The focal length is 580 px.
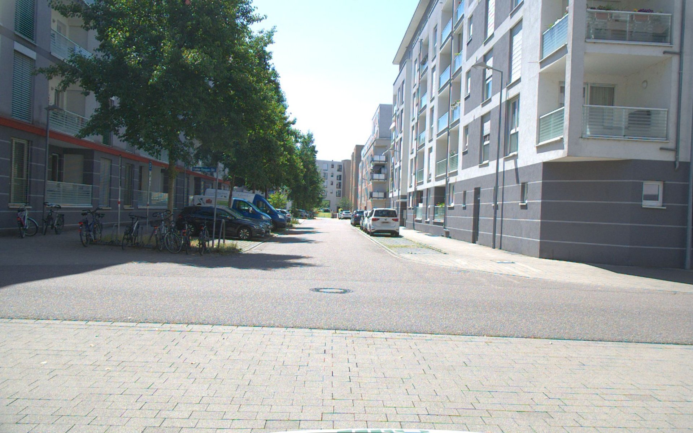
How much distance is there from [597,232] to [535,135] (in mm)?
4062

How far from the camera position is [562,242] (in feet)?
63.2

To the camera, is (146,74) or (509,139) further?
(509,139)

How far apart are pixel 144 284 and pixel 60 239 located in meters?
11.7

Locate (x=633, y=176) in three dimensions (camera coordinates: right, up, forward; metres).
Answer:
(8.62, 1.07, 17.81)

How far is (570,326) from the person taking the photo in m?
8.05

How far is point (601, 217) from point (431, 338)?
13.5 m

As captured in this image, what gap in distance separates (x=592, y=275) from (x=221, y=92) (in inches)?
515

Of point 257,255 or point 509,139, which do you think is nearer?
point 257,255

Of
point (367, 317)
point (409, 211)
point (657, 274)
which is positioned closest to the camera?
point (367, 317)

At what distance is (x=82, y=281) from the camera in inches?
411

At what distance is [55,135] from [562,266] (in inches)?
757

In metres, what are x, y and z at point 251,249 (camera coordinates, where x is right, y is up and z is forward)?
(-3.88, -1.36, 22.52)

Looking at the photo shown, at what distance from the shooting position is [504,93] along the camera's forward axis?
24.4 meters

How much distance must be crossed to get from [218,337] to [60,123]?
20599mm

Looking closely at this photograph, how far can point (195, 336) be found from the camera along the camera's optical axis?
6.55m

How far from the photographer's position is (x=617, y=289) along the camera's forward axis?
12846mm

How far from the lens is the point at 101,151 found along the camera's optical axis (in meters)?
27.7

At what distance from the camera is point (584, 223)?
18.8m

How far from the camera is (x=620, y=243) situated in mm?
18015

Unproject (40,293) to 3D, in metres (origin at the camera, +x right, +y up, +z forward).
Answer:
(-4.75, -1.18, 8.90)

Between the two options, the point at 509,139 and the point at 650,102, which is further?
the point at 509,139

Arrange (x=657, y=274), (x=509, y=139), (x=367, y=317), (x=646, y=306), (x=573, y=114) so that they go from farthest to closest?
(x=509, y=139)
(x=573, y=114)
(x=657, y=274)
(x=646, y=306)
(x=367, y=317)
